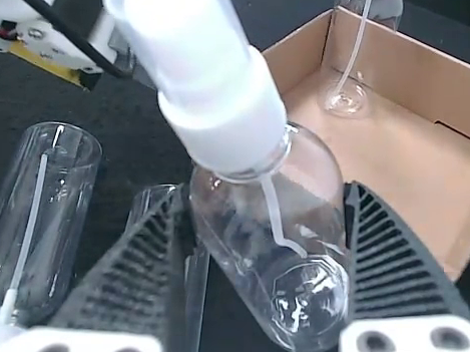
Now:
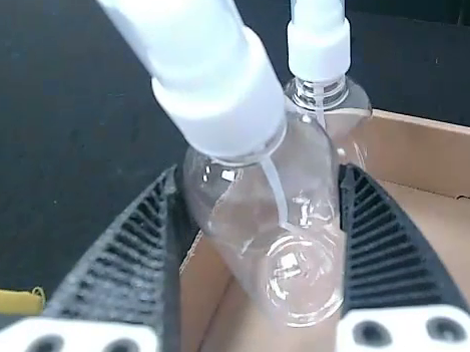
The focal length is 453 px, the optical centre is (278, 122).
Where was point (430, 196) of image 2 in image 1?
[413, 117]
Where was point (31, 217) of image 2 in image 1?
hidden
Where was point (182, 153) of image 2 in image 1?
hidden
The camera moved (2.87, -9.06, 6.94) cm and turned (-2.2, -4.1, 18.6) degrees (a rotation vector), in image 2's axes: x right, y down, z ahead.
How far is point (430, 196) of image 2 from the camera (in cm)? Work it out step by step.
Match in image 1: (413, 117)
Lens distortion: small
Corrected for the turn = (413, 117) rotated by (2.2, 4.1, -18.6) degrees = (437, 50)
Parallax in y = 50 − 196 = -146 px
Pixels from centre = 50 − 122 = -72 px
Depth = (focal length × move down − pixels from centre × move ahead) ÷ parallax = (453 × (-9.06) − (-72) × 6.94) ÷ (-146) = (-4104.18 − (-499.68)) ÷ (-146) = -3604.5 ÷ (-146) = 24.7 cm
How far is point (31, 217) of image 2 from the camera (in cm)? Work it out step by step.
Match in image 1: hidden, so can't triangulate
Depth by eye ≈ 28.5 cm
